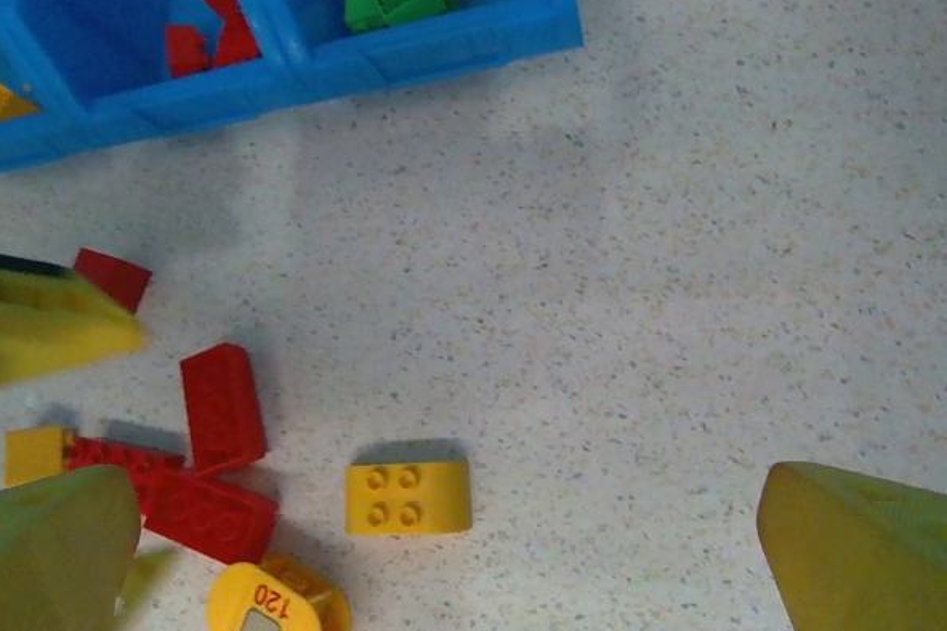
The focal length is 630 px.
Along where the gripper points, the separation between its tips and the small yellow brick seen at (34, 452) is 8.2 in.
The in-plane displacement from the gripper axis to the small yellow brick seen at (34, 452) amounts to 9.4 in left and 7.4 in down.
